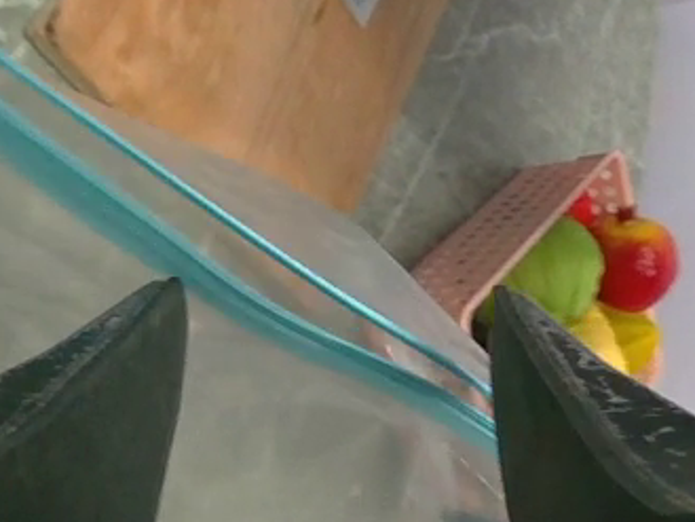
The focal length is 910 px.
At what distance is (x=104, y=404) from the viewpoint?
105mm

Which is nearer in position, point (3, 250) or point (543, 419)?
point (543, 419)

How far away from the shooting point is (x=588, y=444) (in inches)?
3.32

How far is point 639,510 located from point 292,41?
47.7 centimetres

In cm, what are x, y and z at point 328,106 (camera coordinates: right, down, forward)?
(-1.1, -9.3, 54.5)

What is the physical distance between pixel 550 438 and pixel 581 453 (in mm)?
14

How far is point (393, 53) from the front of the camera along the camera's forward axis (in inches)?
23.60

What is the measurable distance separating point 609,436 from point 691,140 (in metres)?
0.995

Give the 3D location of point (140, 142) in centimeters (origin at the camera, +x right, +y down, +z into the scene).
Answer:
(-9.8, -5.7, 43.4)

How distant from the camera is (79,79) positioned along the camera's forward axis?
1.345ft

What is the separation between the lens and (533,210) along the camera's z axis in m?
0.657

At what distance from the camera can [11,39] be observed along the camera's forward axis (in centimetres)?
39.2

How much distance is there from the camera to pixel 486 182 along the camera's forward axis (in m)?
0.720

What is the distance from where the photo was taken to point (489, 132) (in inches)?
28.57

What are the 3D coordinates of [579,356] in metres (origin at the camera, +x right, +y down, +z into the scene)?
(0.028, 0.011, 0.111)

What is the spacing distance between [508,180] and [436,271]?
17.3 centimetres

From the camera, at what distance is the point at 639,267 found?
0.679 meters

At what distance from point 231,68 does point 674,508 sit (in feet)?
1.446

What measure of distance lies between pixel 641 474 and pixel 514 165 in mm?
701
